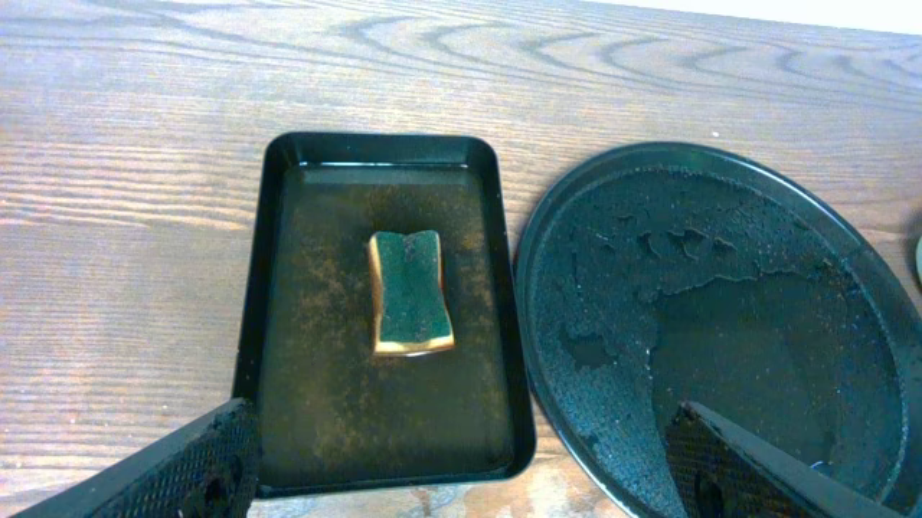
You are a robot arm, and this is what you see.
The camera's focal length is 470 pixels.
Check the length of the tray seen at [376, 422]. [mm] Roughly is fine.

267 mm

Give your best guess for how wide the tray seen at [376, 422] is. [mm] Roughly is fine.

188 mm

